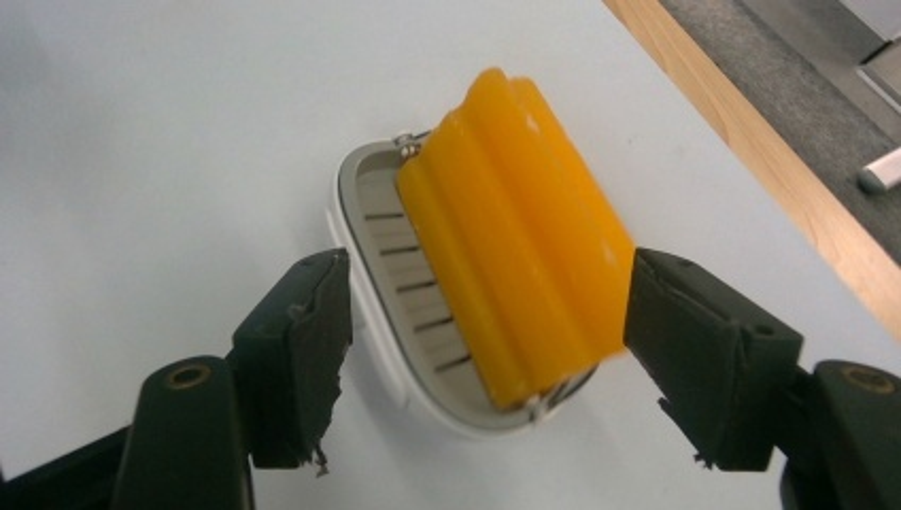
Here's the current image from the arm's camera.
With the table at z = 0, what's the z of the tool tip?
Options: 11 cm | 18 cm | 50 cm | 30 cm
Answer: 11 cm
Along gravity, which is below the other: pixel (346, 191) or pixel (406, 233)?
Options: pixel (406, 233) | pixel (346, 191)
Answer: pixel (406, 233)
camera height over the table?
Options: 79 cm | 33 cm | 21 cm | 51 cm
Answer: 21 cm
